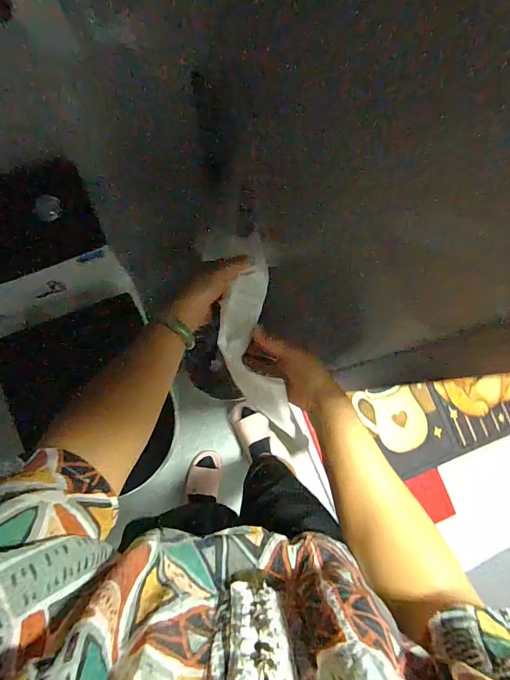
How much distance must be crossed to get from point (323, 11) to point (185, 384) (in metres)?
1.093

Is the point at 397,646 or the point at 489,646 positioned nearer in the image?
the point at 397,646

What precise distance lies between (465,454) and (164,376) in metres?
1.487

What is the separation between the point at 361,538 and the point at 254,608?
157mm

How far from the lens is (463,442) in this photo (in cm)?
148.5

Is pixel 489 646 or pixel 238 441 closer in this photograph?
pixel 489 646

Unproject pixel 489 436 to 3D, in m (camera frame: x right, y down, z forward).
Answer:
(0.959, 0.394, 1.517)

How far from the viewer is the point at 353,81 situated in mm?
605

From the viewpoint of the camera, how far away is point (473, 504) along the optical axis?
141.9 centimetres

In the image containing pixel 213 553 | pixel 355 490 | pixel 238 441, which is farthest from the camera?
pixel 238 441

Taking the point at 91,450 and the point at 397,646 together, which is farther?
the point at 91,450

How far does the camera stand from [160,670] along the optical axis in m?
0.202

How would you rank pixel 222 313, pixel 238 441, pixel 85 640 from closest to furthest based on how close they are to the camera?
pixel 85 640 < pixel 222 313 < pixel 238 441

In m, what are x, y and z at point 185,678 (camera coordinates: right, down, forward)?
(-0.038, 0.187, 0.205)

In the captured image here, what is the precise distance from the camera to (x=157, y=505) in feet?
3.944

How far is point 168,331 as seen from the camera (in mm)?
454

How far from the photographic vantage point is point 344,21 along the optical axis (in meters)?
0.550

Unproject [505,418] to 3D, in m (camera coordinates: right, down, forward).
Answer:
(1.036, 0.324, 1.536)

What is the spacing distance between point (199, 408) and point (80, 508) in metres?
1.082

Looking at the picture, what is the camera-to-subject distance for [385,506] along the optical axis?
0.391 m

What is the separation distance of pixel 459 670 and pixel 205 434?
118.9cm

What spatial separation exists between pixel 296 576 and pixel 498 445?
1.512 m

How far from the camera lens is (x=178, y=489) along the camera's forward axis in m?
1.264
